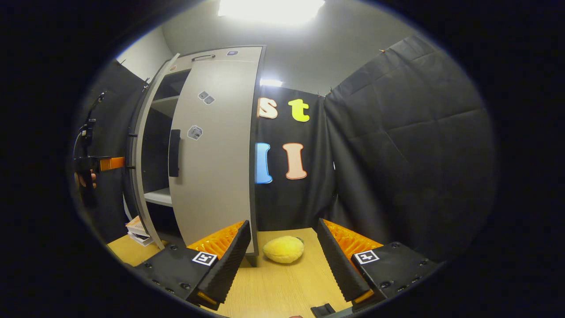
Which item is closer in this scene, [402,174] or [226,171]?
[226,171]

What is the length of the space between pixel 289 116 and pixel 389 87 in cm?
78.3

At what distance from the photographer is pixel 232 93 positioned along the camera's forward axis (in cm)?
37.0

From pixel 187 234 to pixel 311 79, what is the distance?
181.5 centimetres

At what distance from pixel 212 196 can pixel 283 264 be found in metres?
0.479

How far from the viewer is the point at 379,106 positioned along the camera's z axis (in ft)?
1.996

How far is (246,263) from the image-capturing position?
0.451m

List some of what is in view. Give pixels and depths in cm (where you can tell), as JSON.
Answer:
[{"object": "tall grey cabinet", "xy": [229, 55]}, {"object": "pale wooden desk", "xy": [273, 291]}, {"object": "soft yellow lemon-shaped toy", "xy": [283, 250], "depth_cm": 50.5}]

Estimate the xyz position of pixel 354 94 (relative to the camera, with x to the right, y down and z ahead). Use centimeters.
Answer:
(51.7, -54.2, 80.6)

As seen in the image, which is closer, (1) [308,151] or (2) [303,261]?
(2) [303,261]

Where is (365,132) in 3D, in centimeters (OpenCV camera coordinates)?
(51.8, -20.7, 75.0)

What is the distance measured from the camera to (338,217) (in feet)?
3.136

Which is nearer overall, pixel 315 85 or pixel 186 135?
pixel 186 135

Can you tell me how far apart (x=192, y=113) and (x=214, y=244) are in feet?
1.340

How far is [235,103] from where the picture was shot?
1.223ft

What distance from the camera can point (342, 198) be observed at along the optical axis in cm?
94.0

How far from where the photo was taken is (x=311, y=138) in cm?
109.9

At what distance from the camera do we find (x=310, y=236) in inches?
31.77
